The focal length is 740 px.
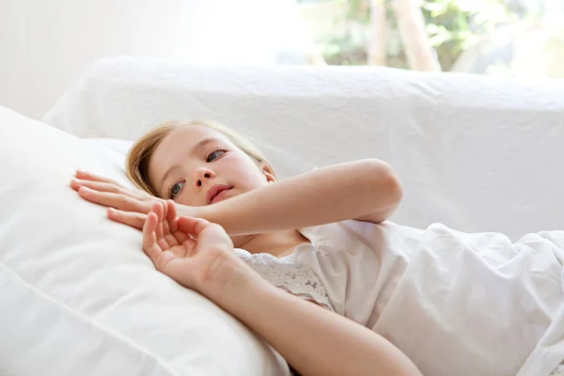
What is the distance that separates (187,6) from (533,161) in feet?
4.87

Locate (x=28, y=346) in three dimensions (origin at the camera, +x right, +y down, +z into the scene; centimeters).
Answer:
(-24, 15, 70)

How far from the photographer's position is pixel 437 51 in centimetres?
342

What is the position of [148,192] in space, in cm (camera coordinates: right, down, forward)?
(-22, 1, 121)

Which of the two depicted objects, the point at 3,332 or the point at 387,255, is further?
the point at 387,255

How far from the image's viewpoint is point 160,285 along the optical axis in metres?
0.76

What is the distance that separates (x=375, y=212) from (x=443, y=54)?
8.20 ft

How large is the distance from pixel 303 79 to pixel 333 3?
74.2 inches

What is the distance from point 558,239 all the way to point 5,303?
2.57ft

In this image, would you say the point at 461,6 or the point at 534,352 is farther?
the point at 461,6

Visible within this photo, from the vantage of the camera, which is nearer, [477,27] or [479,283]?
[479,283]

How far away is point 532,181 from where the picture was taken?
152 centimetres

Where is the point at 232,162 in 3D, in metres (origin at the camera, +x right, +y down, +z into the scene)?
(-0.08, -0.04, 1.15)

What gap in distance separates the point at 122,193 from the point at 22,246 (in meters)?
0.22

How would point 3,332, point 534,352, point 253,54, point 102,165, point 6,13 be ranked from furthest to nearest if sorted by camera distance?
1. point 253,54
2. point 6,13
3. point 102,165
4. point 534,352
5. point 3,332

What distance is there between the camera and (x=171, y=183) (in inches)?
46.9

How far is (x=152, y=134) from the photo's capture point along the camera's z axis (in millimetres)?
1269

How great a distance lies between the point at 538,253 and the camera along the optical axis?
106 cm

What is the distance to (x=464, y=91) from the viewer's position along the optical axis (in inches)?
62.7

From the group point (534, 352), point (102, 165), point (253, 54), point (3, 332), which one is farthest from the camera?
point (253, 54)

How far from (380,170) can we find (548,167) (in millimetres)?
666

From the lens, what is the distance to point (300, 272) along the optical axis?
1.02m

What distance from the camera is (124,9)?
217 cm
